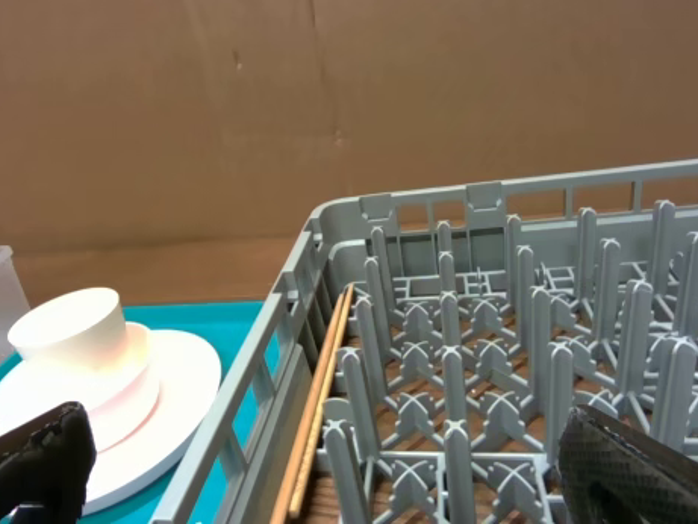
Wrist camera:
How far must I translate sideways so my jaws align with the thin wooden stick seen at <339, 317> in millimetres? A rough figure will do.

right: 11 mm

Which way, and how far, should the hand shift sideways to be centered on the large teal serving tray seen at <218, 321> in millimetres? A rough figure will do.

left: 108 mm

Do we move right or left to line up with the grey dish rack seen at <626, 311>?

right

find the forward offset of the thin wooden stick seen at <339, 317> from the fingertips along the tool axis
Measure in millimetres. A rough figure will do.

290 mm

How far in front of the tool tip does the large teal serving tray seen at <218, 321> sit along the tool axis, ignoring sideways offset in millimetres? A rough figure will do.

344 mm

